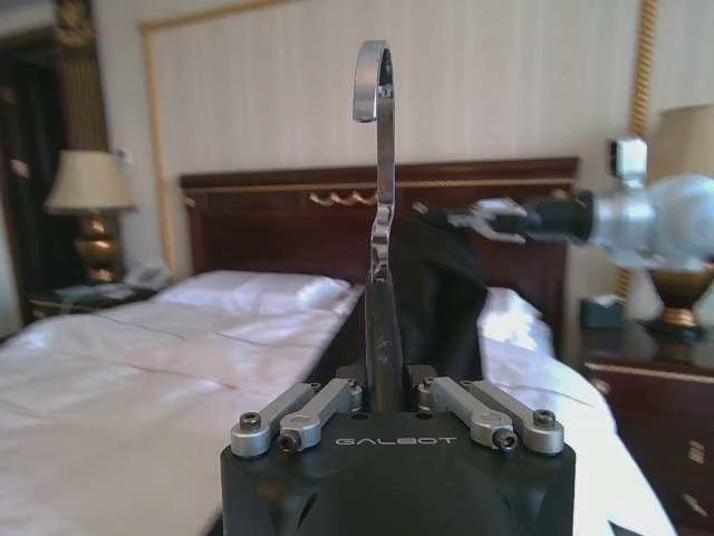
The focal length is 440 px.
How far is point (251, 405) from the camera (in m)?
1.005
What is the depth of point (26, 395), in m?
1.115
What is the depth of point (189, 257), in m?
2.540
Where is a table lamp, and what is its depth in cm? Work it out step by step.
Location: (90, 189)
Opposite edges: (80, 258), (98, 150)
Size in pixels = √((98 - 80)² + (258 - 150)²) = 109 px
Real size ≈ 61.0 cm
Depth = focal length · real size / size in pixels = 440 · 61.0 / 109 = 246.2 cm
